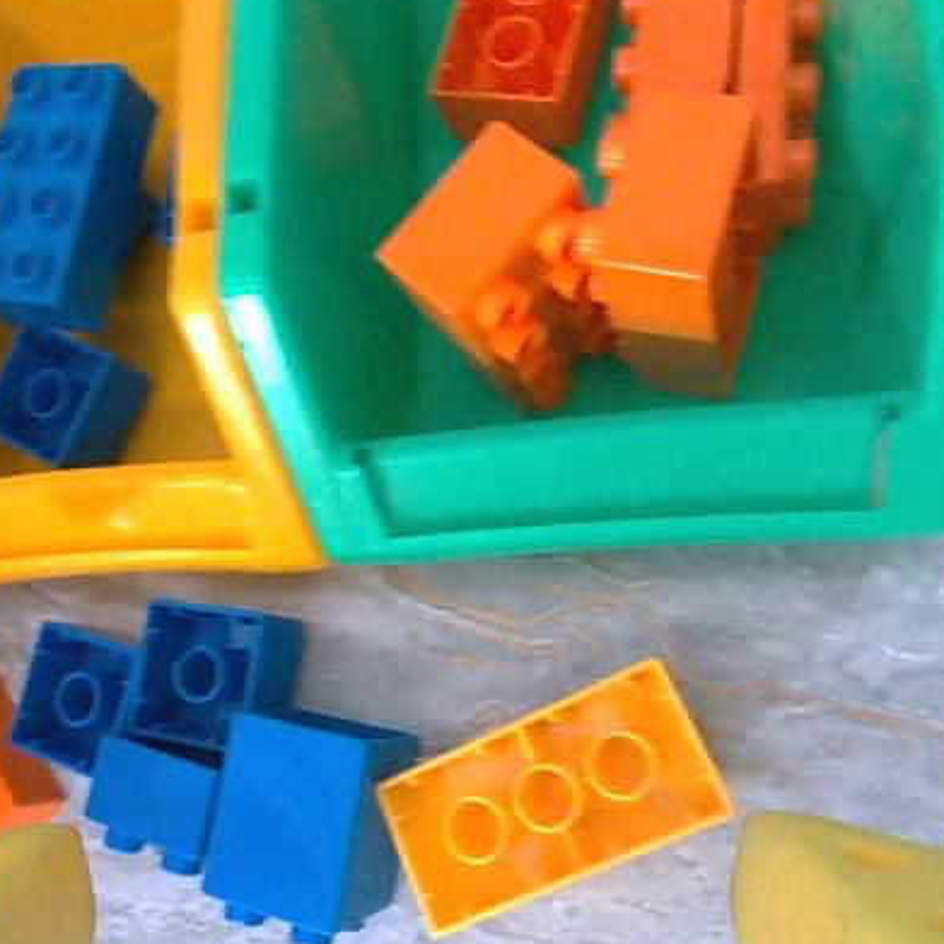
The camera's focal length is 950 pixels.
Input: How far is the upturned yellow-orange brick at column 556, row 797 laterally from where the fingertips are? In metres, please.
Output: 0.030 m right
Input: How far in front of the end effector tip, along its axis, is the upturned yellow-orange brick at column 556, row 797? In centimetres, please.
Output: 7.5 cm
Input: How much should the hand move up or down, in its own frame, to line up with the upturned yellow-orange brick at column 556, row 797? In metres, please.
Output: 0.060 m down
